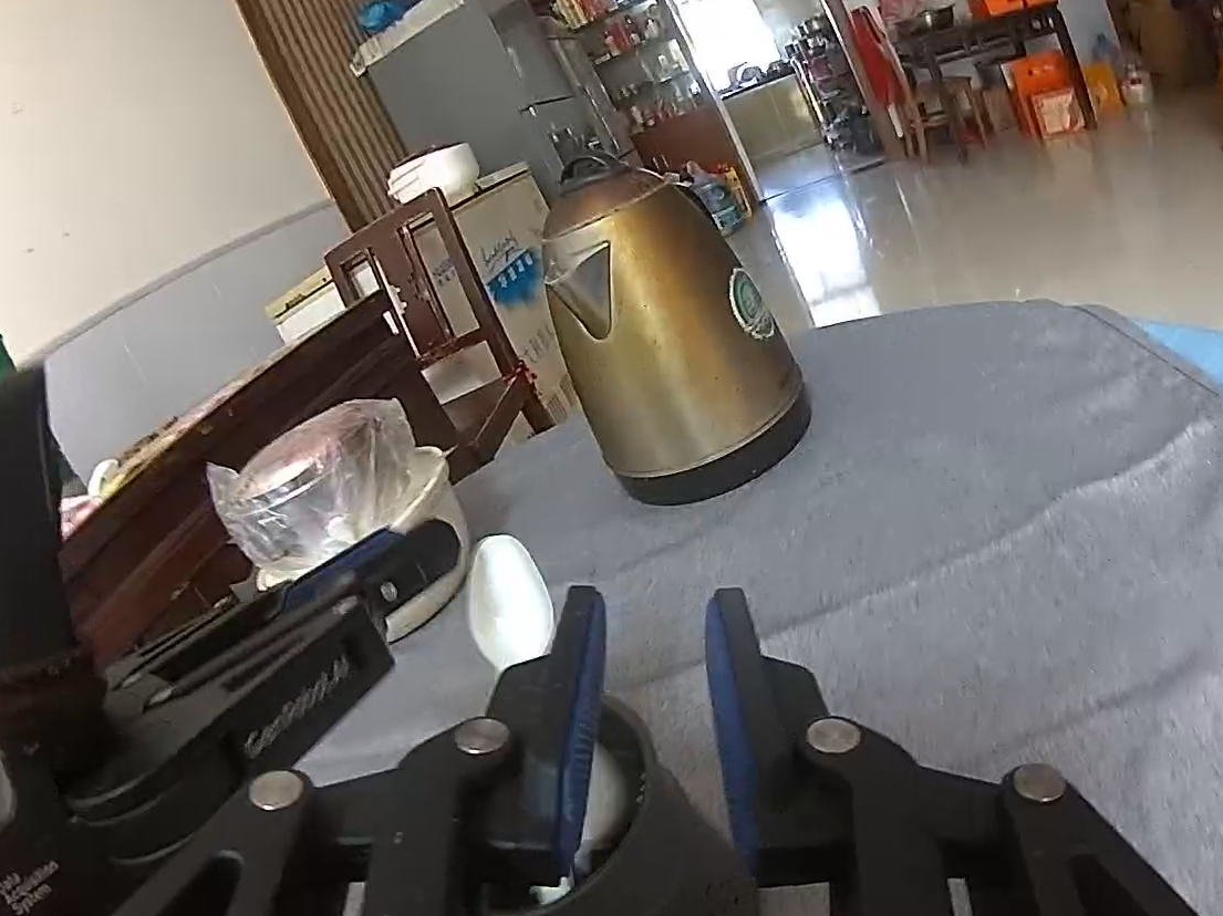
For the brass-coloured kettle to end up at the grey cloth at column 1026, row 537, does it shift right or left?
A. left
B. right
B
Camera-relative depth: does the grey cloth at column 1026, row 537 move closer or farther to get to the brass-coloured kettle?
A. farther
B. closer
A
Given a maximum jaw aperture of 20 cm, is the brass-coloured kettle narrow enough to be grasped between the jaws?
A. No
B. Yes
B
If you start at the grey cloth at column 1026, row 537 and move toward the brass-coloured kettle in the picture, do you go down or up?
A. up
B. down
A
